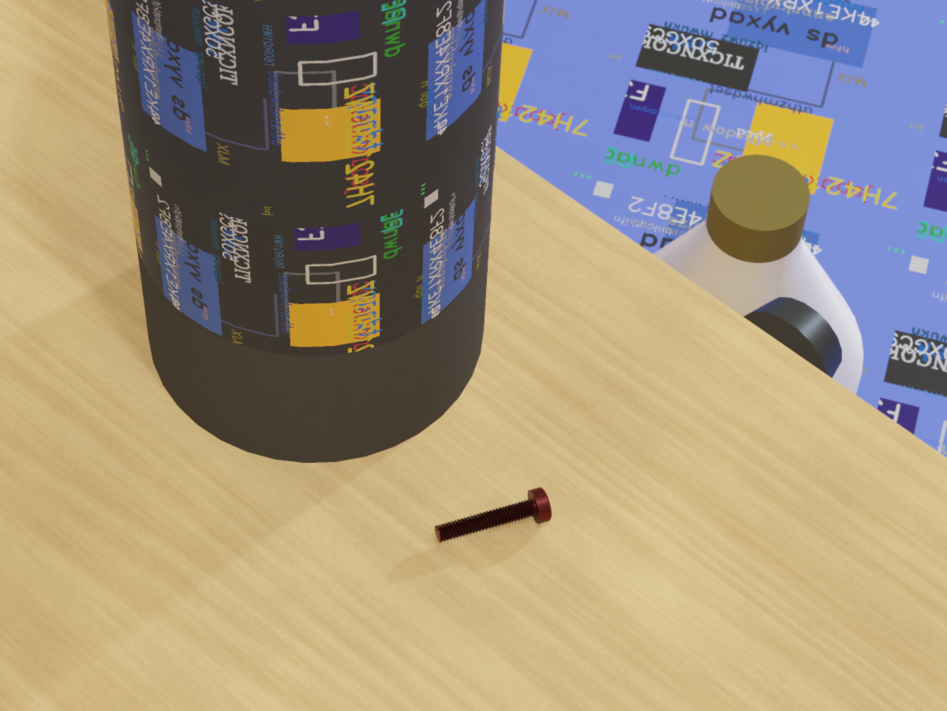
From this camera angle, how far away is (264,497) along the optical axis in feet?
1.731

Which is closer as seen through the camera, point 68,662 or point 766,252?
point 68,662

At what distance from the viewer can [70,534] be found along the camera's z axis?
1.708 ft

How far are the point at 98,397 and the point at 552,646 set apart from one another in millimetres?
116

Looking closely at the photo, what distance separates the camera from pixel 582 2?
47.92 inches

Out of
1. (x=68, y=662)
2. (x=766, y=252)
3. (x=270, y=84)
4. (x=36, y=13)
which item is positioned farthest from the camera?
(x=766, y=252)

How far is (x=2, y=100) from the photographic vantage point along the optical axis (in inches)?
23.27

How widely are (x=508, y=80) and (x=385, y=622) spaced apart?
702mm

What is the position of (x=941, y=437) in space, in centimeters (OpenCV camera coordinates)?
(20.5, 3.6, 107.2)

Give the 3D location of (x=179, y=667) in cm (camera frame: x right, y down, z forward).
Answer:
(-6.0, 6.4, 50.3)

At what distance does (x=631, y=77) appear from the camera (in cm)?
118.9

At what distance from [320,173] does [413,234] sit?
3.2 centimetres

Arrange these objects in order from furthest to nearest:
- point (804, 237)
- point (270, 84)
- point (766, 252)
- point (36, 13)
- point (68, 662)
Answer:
point (804, 237), point (766, 252), point (36, 13), point (68, 662), point (270, 84)

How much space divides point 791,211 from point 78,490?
0.290 m

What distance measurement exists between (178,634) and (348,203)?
0.104m

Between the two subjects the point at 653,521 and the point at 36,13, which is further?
the point at 36,13

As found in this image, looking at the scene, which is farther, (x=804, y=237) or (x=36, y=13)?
(x=804, y=237)

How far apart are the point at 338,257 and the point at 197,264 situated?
0.031 m

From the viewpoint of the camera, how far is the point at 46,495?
0.526 meters

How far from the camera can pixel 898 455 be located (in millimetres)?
539

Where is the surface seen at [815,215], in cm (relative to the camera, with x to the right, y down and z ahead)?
(16.0, -6.5, 114.3)

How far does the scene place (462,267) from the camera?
504mm

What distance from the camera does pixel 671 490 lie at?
1.746 ft
